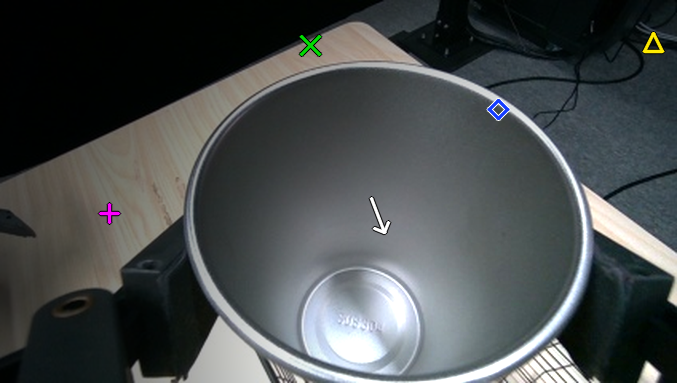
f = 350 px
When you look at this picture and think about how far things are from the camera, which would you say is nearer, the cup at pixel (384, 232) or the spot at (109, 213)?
cup at pixel (384, 232)
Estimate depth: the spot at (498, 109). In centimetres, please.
8.3
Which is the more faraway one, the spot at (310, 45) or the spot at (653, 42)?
spot at (653, 42)
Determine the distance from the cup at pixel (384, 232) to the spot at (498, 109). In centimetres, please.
5.8
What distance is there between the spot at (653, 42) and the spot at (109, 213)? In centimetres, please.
190.6
